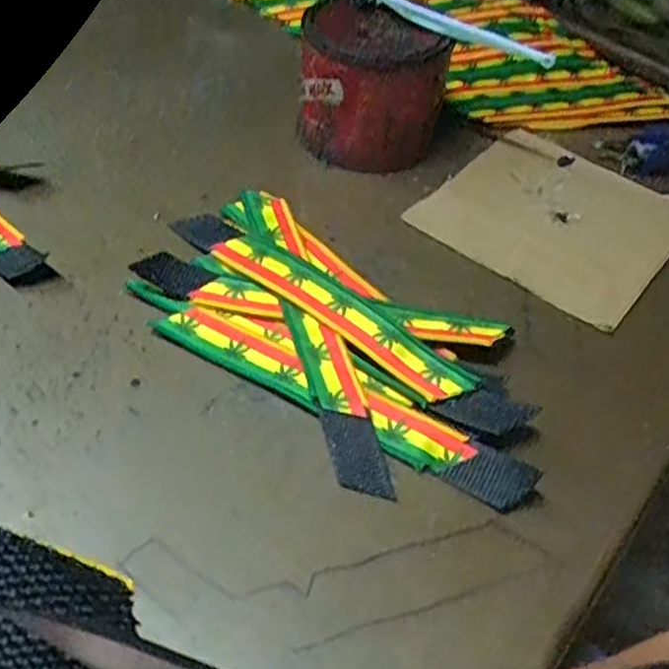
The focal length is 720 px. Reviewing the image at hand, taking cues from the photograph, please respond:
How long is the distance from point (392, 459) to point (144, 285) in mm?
177

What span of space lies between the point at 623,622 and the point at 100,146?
719mm

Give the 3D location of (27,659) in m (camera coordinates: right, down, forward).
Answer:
(-0.052, 0.055, 0.121)

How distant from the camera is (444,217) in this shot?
0.502 metres

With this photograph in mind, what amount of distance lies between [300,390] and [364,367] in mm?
38

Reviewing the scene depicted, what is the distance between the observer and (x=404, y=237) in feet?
1.583

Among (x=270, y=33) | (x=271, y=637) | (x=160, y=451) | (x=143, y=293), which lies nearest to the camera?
(x=271, y=637)

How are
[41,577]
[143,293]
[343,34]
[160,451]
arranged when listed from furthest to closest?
[343,34]
[143,293]
[160,451]
[41,577]

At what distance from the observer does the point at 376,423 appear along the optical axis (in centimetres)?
37.5

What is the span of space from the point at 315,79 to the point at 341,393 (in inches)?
9.76

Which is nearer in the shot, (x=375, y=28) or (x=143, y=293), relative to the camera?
(x=143, y=293)

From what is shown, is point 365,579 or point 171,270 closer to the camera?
point 365,579

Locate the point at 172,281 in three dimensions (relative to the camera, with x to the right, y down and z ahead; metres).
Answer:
(-0.095, -0.031, 0.424)

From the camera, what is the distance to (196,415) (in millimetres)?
376

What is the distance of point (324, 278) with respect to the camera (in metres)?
0.417

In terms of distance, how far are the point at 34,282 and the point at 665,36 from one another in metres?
0.632

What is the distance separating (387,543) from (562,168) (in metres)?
0.342

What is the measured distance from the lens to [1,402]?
370mm

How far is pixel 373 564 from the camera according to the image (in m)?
0.328

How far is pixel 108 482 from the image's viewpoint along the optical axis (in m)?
0.343

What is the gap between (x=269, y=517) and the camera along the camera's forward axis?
342 millimetres

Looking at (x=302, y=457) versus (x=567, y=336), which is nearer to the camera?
(x=302, y=457)

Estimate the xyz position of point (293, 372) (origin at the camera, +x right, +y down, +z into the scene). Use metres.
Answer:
(-0.022, 0.021, 0.389)
